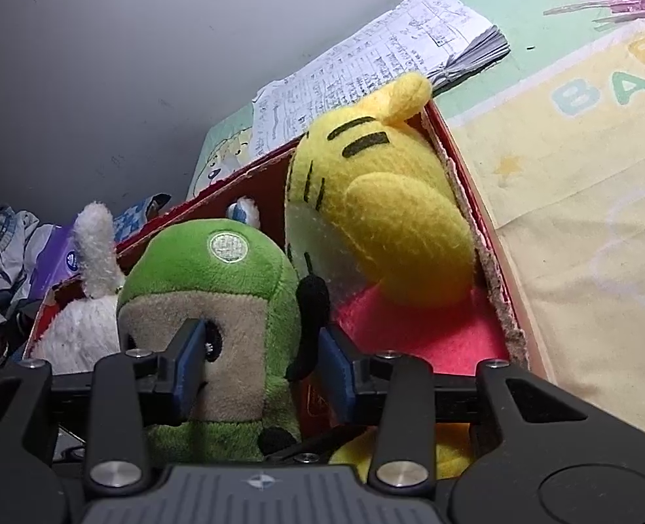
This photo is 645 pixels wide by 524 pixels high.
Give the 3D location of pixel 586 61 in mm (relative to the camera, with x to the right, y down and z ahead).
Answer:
(220, -154, 331)

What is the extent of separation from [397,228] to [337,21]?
538 millimetres

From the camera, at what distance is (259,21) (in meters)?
0.58

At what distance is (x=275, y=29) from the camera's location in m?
0.58

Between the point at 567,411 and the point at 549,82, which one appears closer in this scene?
the point at 567,411

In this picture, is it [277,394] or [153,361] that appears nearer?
[153,361]

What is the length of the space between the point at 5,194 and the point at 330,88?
0.66m

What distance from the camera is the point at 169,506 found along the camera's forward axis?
0.05 m

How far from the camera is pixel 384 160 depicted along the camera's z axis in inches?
6.18

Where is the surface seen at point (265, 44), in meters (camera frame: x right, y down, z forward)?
(-0.072, -0.288, 0.602)

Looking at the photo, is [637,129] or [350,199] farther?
[637,129]

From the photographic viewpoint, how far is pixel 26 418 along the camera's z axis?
0.210 ft

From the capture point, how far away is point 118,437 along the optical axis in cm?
6.4

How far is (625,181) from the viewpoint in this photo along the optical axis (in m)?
0.26

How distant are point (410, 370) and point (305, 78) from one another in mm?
532

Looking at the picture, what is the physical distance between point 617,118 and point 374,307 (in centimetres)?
25.7

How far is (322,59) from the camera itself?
1.871 feet

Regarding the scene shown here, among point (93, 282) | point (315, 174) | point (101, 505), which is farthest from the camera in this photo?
point (93, 282)

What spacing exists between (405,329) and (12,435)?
112 mm

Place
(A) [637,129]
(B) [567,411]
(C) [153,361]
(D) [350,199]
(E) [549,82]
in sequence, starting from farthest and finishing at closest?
1. (E) [549,82]
2. (A) [637,129]
3. (D) [350,199]
4. (C) [153,361]
5. (B) [567,411]

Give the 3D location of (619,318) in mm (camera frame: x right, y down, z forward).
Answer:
(155, 33, 219)

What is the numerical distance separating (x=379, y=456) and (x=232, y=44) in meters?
0.63

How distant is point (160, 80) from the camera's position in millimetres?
632
